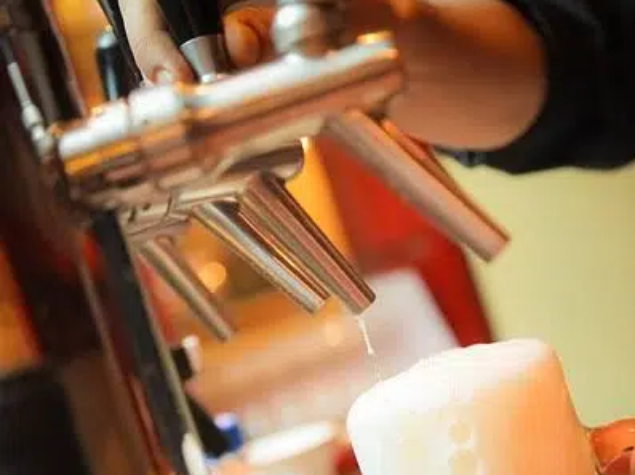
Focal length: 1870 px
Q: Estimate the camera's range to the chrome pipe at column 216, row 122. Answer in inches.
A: Around 33.5 inches
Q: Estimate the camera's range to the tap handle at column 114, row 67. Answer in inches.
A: Around 43.3 inches
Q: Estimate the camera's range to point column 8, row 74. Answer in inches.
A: Around 35.1 inches
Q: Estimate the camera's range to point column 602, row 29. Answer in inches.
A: Around 64.7 inches
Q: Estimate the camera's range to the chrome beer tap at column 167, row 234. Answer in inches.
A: Around 41.6 inches
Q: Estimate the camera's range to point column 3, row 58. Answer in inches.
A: Around 35.4 inches
